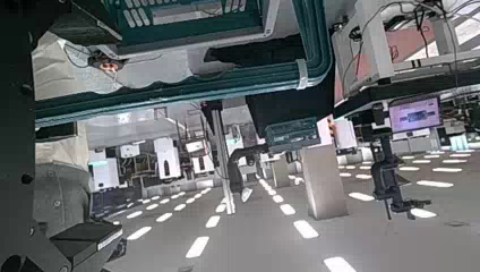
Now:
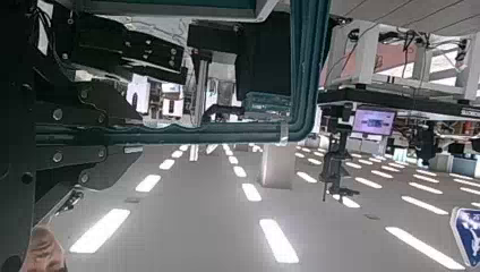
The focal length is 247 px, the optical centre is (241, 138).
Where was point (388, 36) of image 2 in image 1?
[395, 22]
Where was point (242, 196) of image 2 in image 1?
[297, 236]
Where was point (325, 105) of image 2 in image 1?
[352, 114]
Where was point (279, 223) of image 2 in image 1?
[347, 259]
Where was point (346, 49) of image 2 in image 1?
[353, 51]
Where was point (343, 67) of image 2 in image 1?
[356, 69]
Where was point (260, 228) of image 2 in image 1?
[327, 268]
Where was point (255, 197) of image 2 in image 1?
[311, 234]
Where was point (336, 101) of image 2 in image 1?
[362, 106]
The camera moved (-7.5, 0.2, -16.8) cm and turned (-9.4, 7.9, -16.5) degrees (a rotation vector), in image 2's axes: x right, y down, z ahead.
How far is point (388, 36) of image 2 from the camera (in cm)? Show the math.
In image 1: (395, 22)
Lens distortion: small
Corrected for the turn = (395, 22) rotated by (9.4, -7.9, 16.5) degrees = (392, 27)
Parallax in y = 27 - 36 = -9 px, too small to triangulate
Estimated depth ≈ 192.9 cm
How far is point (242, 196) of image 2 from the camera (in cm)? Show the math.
In image 1: (297, 236)
Lens distortion: small
Corrected for the turn = (297, 236) rotated by (9.4, -7.9, 16.5) degrees = (238, 197)
Parallax in x = 238 - 242 = -4 px, too small to triangulate
Estimated depth ≈ 474.6 cm
